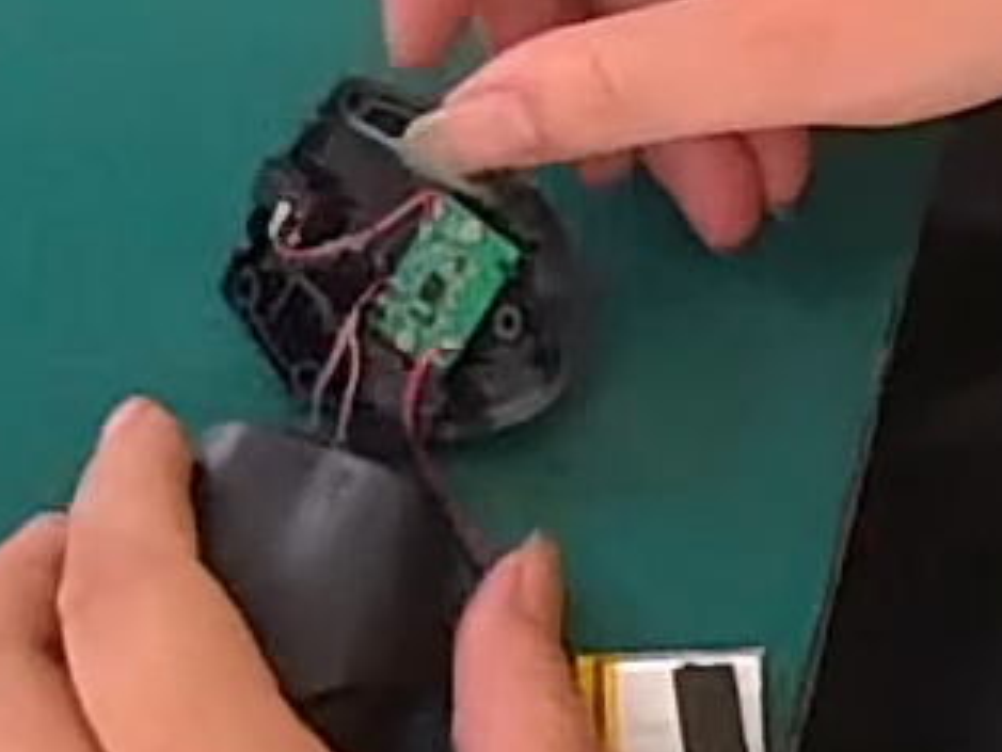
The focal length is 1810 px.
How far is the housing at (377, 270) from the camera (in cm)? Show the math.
Edges: (392, 86), (395, 450)
Physical size ≈ 6.1 cm
Apparent size = √((395 − 392)² + (450 − 86)²) = 364 px
Depth = focal length × physical size ÷ apparent size = 1810 × 6.1 ÷ 364 = 30.3 cm
